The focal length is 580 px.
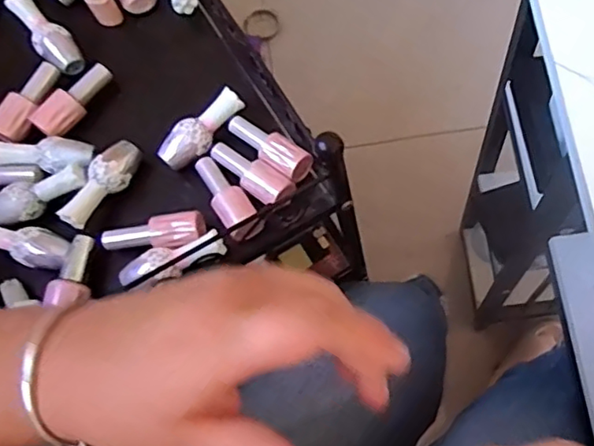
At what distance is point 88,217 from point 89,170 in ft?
0.14

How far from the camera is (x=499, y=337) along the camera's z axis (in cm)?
107.3

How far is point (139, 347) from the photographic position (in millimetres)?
250

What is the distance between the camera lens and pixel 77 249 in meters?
0.56

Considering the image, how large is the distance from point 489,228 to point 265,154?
487 millimetres

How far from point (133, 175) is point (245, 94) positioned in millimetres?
130

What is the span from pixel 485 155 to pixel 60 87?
1.918 ft

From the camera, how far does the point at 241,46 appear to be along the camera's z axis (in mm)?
614

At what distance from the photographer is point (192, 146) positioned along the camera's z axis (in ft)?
1.91

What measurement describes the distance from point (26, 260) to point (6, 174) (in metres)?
0.09

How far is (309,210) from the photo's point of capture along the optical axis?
0.55 metres

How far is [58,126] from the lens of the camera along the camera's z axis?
2.036 ft

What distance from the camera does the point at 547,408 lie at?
54.5 centimetres

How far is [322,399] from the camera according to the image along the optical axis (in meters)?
0.58

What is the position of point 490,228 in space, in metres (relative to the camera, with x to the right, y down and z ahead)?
(0.316, 0.008, 0.904)

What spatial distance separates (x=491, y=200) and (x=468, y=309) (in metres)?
0.30

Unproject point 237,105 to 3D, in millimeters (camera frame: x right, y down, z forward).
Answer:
(-51, -110, 592)

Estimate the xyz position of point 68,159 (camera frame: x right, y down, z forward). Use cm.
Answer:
(-20.2, -5.5, 59.8)
